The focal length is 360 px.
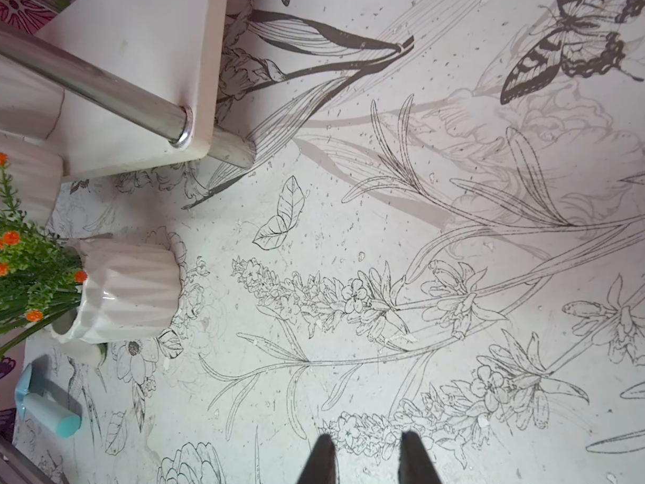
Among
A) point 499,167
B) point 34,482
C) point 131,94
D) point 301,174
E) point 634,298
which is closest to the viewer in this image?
point 634,298

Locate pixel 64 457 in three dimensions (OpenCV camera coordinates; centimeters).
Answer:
(-32.8, 26.0, 49.5)

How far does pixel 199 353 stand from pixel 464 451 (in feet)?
0.820

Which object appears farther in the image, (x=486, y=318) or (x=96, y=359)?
(x=96, y=359)

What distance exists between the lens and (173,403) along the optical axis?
364 millimetres

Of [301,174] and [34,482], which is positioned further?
[34,482]

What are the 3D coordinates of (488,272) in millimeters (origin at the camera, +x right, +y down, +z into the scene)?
(96, 16, 194)

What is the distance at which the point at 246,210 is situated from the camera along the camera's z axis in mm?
332

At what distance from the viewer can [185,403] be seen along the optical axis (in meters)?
0.353

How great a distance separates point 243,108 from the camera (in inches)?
13.86

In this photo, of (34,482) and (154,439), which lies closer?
(154,439)

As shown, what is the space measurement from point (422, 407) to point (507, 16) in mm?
226

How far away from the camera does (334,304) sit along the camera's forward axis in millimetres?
260

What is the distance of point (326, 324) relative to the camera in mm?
262

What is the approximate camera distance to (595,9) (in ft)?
0.581

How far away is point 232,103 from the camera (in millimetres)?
363

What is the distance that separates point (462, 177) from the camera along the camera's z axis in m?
0.211

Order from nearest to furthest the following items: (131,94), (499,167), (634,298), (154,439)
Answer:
(634,298)
(499,167)
(131,94)
(154,439)

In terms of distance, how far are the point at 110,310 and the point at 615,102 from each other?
0.390 meters

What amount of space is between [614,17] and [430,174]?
0.119 metres

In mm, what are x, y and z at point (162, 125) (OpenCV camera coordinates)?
(-111, -77, 272)

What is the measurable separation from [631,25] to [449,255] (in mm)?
143

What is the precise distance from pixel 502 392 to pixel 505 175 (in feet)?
0.372
